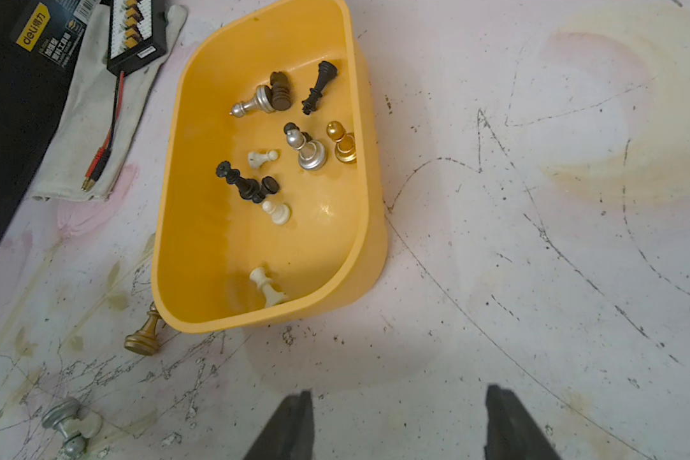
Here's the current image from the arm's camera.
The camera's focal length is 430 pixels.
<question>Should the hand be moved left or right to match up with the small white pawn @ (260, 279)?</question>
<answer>Left</answer>
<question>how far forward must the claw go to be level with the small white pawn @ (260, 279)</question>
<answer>0.192 meters</answer>
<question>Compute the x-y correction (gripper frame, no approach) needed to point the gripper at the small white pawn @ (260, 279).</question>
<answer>Left by 0.101 meters; down by 0.125 meters</answer>
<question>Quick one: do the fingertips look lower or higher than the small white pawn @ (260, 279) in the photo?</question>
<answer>Lower</answer>
